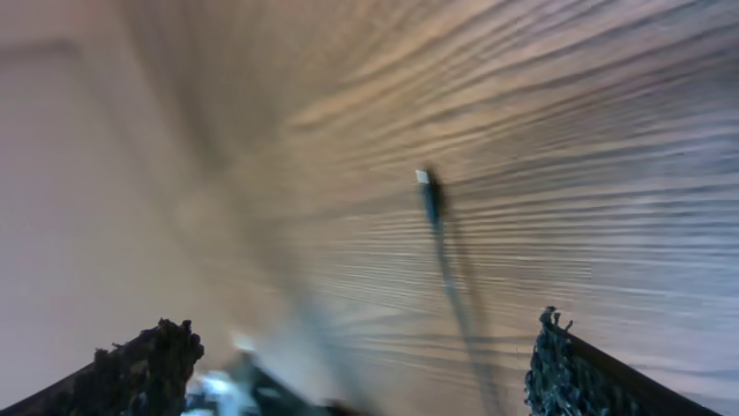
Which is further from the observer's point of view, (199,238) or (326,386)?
(199,238)

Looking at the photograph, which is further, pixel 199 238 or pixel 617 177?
pixel 199 238

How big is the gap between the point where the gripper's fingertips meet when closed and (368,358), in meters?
0.306

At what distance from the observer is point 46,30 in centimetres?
70.1

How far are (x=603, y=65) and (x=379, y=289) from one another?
0.218 m

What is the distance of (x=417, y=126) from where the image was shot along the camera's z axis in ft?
0.623

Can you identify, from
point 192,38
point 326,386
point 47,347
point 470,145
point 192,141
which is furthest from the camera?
point 47,347

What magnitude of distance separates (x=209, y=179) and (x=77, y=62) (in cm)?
56.8

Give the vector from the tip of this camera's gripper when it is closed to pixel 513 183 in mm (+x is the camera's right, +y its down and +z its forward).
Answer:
(65, -45, 70)

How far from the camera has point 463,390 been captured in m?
0.273

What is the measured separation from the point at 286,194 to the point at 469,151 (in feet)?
0.670

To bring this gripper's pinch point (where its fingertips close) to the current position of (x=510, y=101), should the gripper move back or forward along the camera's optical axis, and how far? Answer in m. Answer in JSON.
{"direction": "forward", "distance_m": 0.054}

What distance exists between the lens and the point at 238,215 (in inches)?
18.61

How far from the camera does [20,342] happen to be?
671 mm

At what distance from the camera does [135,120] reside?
2.182ft

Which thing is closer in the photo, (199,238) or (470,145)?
(470,145)

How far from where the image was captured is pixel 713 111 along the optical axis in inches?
4.19

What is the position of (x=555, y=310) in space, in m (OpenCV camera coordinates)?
(0.091, 0.050, 0.179)

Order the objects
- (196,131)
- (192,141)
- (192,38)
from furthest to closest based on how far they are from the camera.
(192,141) > (196,131) > (192,38)

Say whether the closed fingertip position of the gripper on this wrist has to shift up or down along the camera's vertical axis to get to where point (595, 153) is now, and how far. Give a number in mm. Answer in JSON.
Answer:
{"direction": "up", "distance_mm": 54}

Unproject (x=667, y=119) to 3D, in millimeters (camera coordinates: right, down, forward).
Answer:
(93, -27, 115)

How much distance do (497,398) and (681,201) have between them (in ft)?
0.593

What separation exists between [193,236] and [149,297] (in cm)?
17.3

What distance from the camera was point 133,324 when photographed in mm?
769

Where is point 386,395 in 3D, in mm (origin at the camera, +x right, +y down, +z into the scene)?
(21, 198, 390)

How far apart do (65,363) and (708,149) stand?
0.948 meters

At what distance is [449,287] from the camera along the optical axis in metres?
0.230
